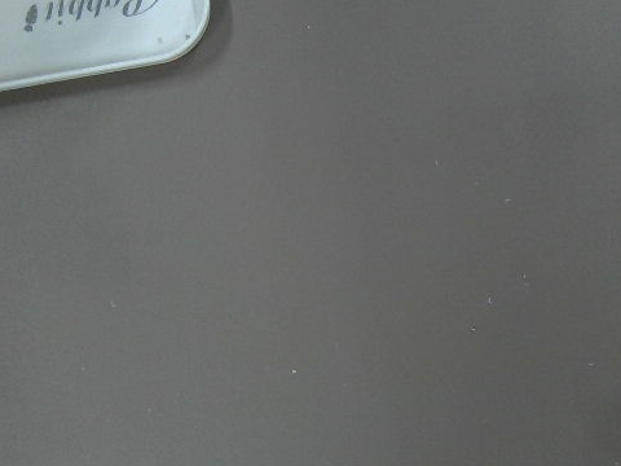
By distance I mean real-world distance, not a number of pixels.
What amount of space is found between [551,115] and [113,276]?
0.914ft

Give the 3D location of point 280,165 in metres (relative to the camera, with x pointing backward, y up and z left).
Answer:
(-0.364, 0.041, 0.018)

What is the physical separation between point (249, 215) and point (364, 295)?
0.08 metres

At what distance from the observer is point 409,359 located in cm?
34.9

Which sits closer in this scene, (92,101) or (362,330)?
(362,330)

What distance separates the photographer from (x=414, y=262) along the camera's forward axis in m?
0.35

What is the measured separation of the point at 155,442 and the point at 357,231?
0.565 feet

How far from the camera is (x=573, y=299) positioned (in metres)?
0.34

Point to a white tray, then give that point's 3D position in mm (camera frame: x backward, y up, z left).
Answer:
(67, 7), at (-379, 137, 147)

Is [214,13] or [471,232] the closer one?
[471,232]

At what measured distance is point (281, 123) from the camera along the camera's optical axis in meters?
0.36

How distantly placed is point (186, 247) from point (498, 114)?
7.97 inches

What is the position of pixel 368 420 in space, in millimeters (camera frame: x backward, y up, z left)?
(-349, -109, -34)

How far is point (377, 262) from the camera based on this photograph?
355 mm

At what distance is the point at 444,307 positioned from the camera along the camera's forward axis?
34.9 cm

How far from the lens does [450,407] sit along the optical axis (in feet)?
1.13

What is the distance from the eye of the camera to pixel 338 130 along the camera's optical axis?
0.36 metres
